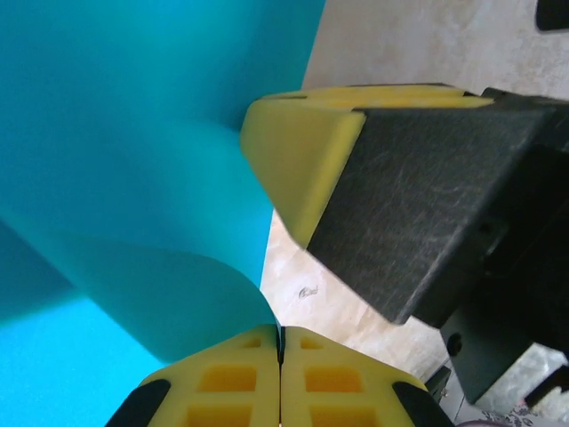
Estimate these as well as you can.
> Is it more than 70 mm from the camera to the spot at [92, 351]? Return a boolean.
true
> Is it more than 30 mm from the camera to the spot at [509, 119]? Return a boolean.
true
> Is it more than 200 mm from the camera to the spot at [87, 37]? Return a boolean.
false
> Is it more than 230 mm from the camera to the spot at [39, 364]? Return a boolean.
false
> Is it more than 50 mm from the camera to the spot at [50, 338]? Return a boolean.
true
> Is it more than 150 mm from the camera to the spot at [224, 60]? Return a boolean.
false
